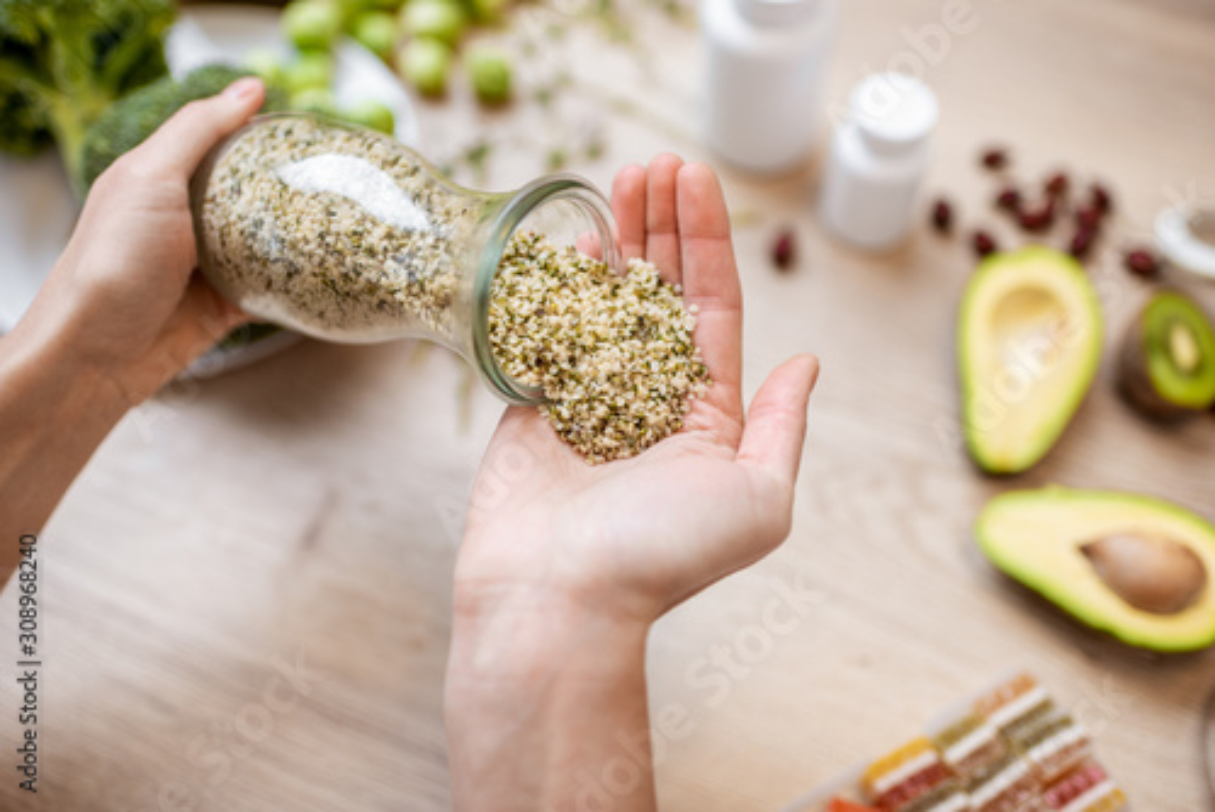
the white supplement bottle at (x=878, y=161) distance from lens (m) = 0.678
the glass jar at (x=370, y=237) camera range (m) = 0.535
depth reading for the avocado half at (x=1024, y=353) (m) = 0.672
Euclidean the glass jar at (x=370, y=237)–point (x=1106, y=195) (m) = 0.388
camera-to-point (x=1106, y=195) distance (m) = 0.718
